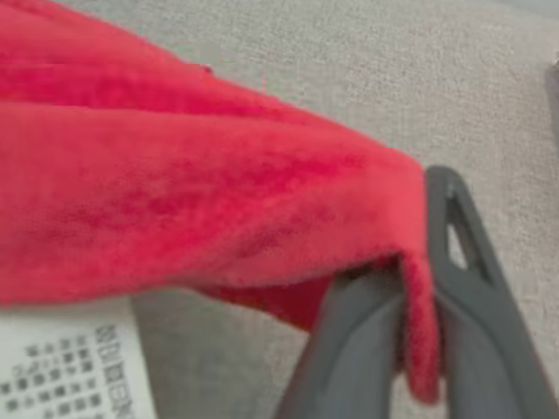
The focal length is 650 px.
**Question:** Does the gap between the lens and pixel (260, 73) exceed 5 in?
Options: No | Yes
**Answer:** Yes

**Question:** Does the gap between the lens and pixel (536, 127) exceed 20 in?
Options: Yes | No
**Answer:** No

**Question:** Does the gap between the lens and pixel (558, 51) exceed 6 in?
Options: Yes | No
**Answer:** Yes

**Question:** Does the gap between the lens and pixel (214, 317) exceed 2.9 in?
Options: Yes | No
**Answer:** Yes

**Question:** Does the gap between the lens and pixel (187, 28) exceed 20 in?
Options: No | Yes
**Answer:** No

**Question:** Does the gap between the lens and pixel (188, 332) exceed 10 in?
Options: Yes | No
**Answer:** No

